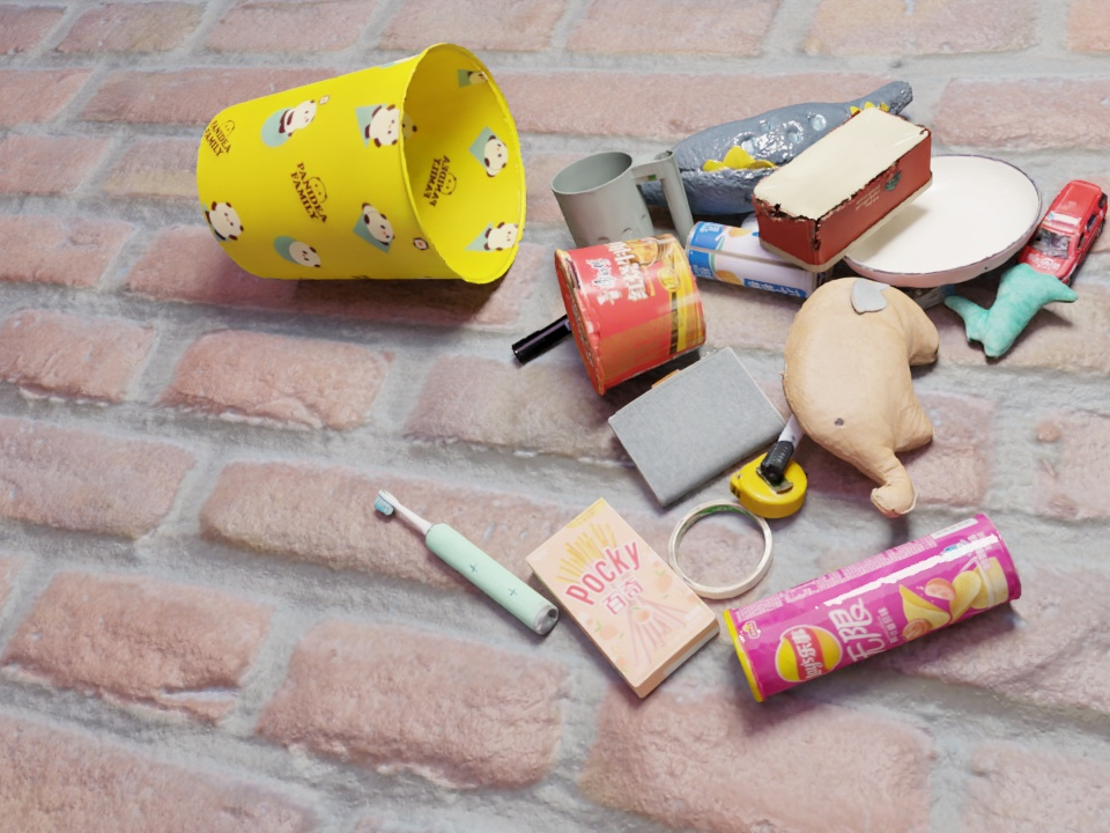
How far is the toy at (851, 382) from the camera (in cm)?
88.1
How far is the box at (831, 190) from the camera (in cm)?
96.6
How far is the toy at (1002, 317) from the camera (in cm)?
93.2
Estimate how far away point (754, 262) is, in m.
0.986
